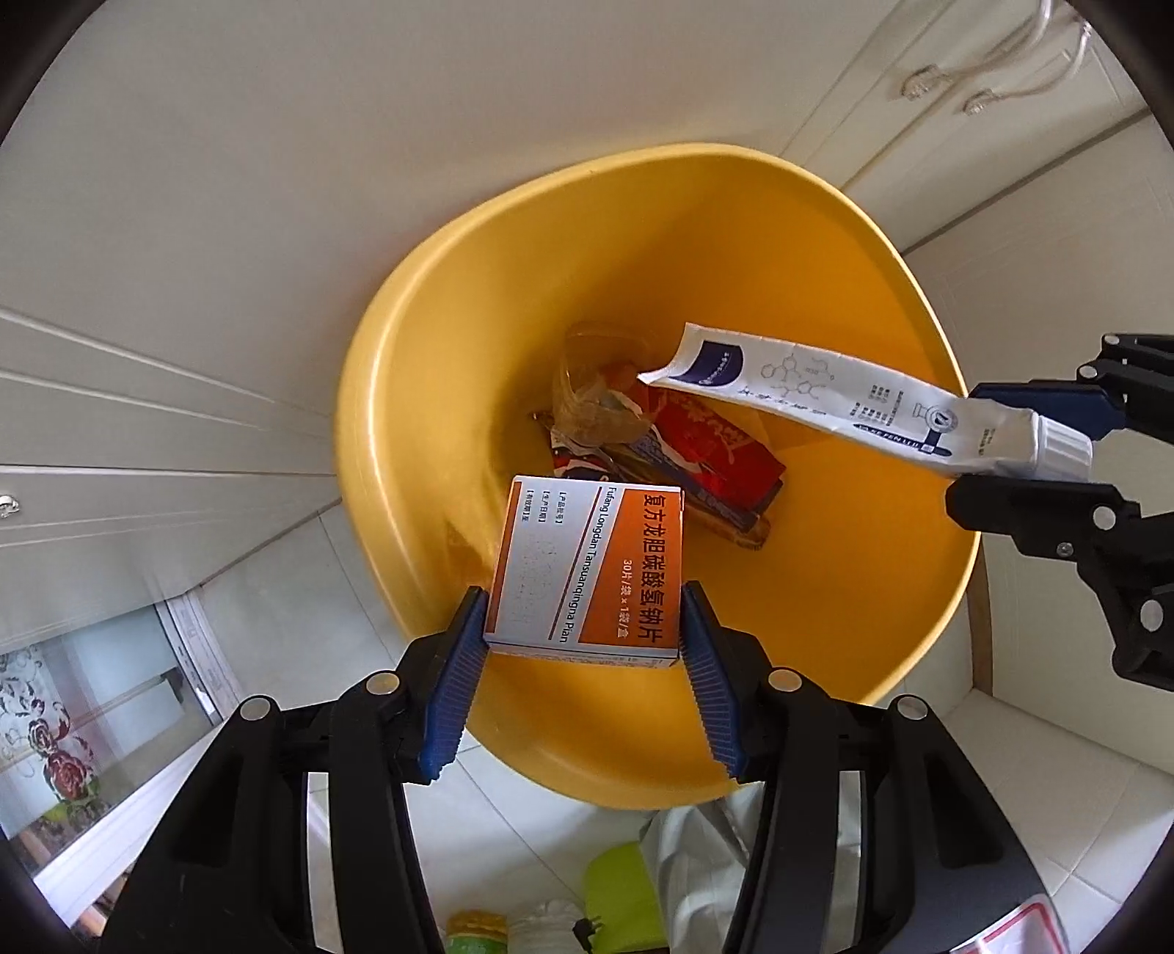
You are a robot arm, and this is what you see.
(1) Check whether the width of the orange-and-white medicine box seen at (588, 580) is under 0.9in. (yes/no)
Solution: no
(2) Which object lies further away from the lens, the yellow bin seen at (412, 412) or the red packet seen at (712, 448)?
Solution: red packet
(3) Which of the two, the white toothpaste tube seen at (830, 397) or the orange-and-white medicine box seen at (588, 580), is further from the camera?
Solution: white toothpaste tube
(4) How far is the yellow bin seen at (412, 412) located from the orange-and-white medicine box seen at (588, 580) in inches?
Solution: 3.2
